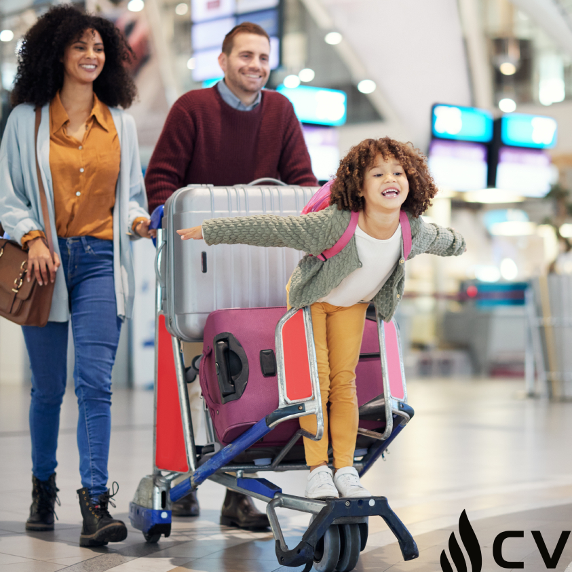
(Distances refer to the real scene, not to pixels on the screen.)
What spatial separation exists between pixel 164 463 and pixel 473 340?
14298 millimetres

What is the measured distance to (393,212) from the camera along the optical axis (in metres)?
3.12

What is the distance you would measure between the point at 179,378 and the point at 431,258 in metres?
17.6

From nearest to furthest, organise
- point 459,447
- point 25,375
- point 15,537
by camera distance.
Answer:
point 15,537
point 459,447
point 25,375

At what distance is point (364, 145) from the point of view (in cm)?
315

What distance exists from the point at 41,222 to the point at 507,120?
1213 cm

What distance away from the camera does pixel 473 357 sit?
17274 mm

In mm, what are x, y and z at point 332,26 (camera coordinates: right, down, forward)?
(797, -4418, 17253)

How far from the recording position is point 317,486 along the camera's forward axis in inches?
119

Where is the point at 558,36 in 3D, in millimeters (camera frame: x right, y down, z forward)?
(2905, -2659, 10874)

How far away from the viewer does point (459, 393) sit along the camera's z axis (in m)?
12.2

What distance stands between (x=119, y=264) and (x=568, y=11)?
8915 mm

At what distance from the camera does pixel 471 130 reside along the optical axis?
14.4 meters

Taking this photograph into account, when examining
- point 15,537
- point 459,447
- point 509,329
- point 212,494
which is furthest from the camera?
point 509,329

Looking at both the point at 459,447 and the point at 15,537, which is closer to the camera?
the point at 15,537

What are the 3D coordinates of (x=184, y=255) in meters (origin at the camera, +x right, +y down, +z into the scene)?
(-0.34, -0.10, 3.39)

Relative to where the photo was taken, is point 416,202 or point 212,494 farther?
point 212,494

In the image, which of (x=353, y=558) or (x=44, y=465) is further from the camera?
(x=44, y=465)

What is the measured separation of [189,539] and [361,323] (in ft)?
3.57

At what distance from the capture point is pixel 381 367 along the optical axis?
326cm

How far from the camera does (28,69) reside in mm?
3789

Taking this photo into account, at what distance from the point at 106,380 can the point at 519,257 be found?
67.0ft

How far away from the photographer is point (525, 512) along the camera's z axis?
13.5ft
